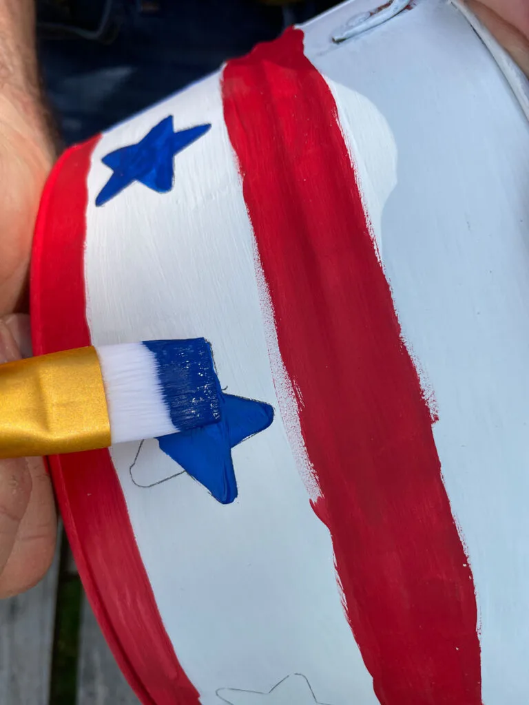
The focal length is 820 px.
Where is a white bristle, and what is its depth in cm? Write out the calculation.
Location: (133, 392)
Endpoints: (119, 345), (146, 438)
Apparent span = sqrt((146 - 119)^2 + (438 - 345)^2) = 97 px
Physical span ≈ 2.5 cm
Depth = focal length * physical span / apparent span = 820 * 2.5 / 97 = 21.1 cm
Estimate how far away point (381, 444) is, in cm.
19.6
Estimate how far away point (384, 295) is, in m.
0.197
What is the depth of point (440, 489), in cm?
19.5
